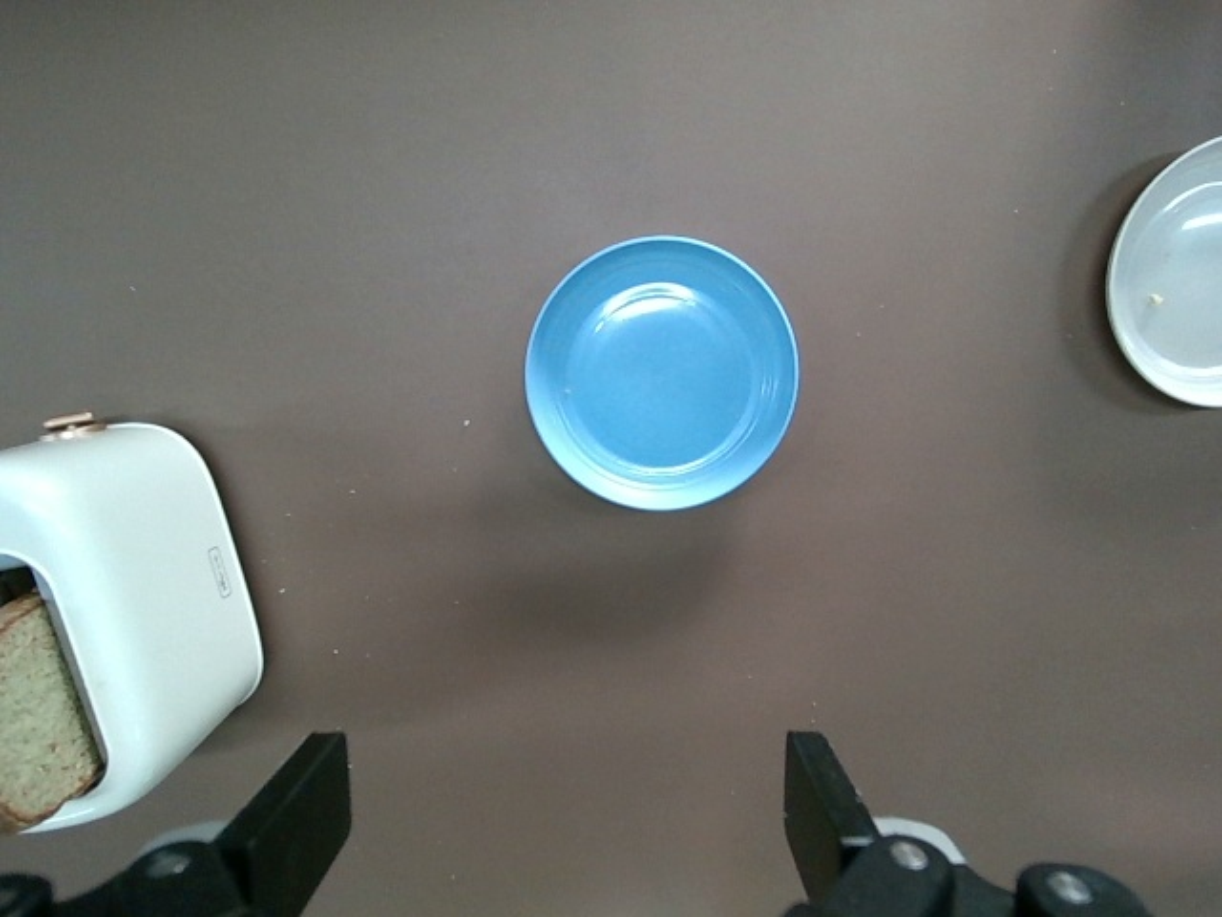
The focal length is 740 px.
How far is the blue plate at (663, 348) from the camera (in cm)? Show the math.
Actual span: about 19.7 cm
Edge pixels: (661, 237), (661, 509)
Apparent span = 509 - 237 = 272 px
Distance = focal length * actual span / apparent span = 740 * 19.7 / 272 = 53.6 cm
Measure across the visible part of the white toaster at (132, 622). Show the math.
Actual span: about 23.9 cm
Edge pixels: (111, 426), (150, 787)
Apparent span = sqrt((150 - 111)^2 + (787 - 426)^2) = 363 px
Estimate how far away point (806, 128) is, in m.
0.533
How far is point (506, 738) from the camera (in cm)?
61.2
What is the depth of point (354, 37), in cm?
51.1
